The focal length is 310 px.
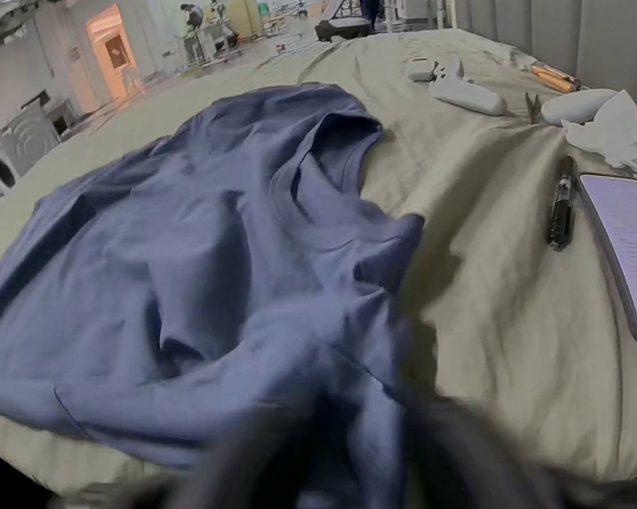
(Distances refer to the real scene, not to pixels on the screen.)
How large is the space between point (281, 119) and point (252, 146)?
75mm

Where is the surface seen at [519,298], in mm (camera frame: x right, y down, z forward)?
(111, 25, 146)

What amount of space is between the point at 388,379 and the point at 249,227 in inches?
6.26

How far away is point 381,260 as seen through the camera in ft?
0.451

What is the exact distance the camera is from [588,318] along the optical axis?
0.408ft

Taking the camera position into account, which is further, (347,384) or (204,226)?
(204,226)

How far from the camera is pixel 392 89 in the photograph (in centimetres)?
38.9

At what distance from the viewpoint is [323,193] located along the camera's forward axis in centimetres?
22.9

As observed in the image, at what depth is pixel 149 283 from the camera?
199 mm

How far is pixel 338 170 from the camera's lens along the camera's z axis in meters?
0.262

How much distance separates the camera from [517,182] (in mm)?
206

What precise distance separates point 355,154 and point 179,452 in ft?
0.859

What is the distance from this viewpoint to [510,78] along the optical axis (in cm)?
36.6

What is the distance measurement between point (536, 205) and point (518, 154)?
77 mm

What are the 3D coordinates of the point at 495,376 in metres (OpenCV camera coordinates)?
(0.083, 0.059, 0.124)

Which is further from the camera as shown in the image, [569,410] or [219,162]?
[219,162]

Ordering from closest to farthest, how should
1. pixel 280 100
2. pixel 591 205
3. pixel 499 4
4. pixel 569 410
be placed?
pixel 569 410
pixel 591 205
pixel 280 100
pixel 499 4

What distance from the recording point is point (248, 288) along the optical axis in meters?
0.185

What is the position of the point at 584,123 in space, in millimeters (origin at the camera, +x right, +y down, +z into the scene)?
(310, -161, 252)

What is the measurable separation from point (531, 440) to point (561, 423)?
0.018 metres

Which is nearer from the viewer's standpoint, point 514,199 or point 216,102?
point 514,199

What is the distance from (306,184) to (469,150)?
0.147m

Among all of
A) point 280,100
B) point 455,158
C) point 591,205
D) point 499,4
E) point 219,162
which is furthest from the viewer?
point 499,4
